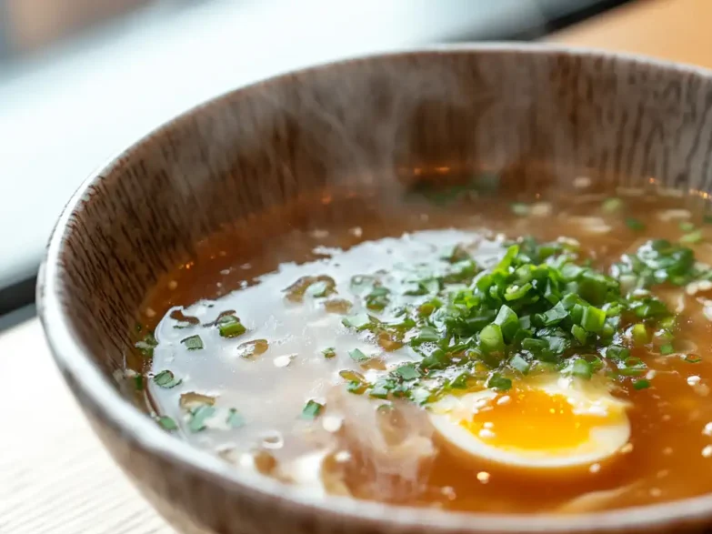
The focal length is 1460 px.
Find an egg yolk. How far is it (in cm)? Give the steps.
Pixel: (533, 423)
Endpoints: (462, 421), (606, 423)
Apparent size = √((606 - 462)² + (423 - 421)²) = 144 px
Physical size ≈ 3.1 cm
Distance from the camera = focal length · physical size / apparent size = 1460 · 3.1 / 144 = 31.4 cm
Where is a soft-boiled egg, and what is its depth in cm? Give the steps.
Pixel: (536, 426)
Endpoints: (433, 426), (628, 426)
Apparent size = 628 - 433 = 195 px
Physical size ≈ 4.3 cm
Distance from the camera = focal length · physical size / apparent size = 1460 · 4.3 / 195 = 32.2 cm
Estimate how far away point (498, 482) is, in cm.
30.6
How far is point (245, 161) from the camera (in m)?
0.378
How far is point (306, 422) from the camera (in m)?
0.320
